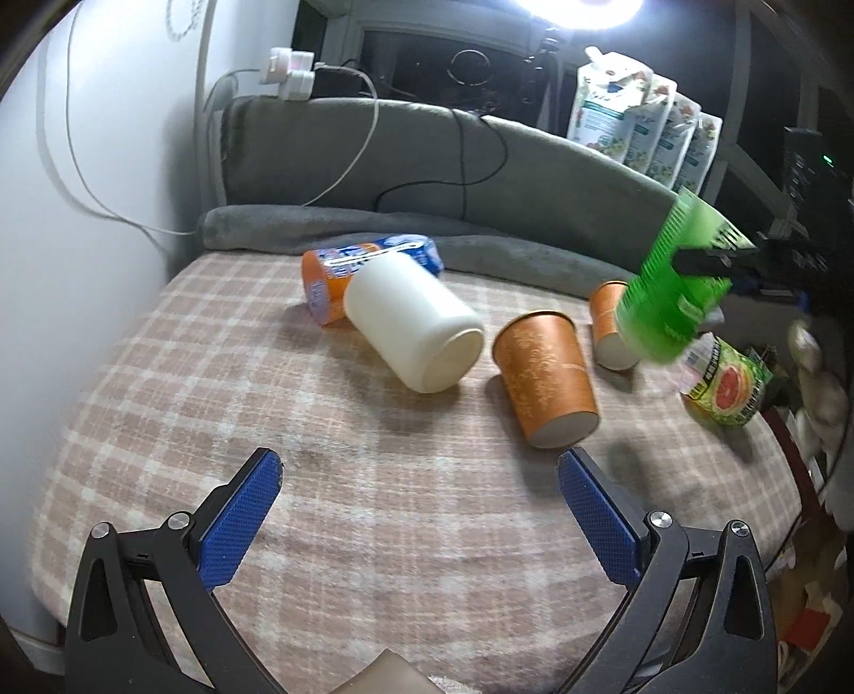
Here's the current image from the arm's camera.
Input: longest dimension the white cup @ (425,333)
Output: 111mm
Input: Quick check: the white cup @ (425,333) wider than 30mm? (Y/N)
Output: Y
Input: Could you estimate how far the green cup @ (662,307) is from the camera?
Output: 171mm
Input: How much distance lies between the green cup @ (662,307) and the white cup @ (425,333), point to point?
Output: 159mm
